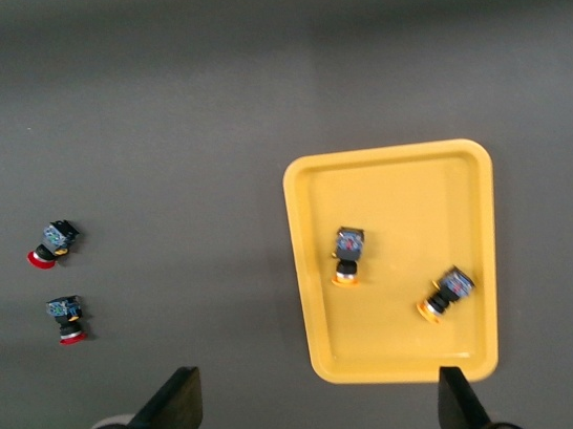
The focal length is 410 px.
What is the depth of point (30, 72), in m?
0.591
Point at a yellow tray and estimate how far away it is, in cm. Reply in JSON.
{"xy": [418, 199], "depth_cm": 54.5}
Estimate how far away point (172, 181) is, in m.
0.597
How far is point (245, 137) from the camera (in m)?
0.564
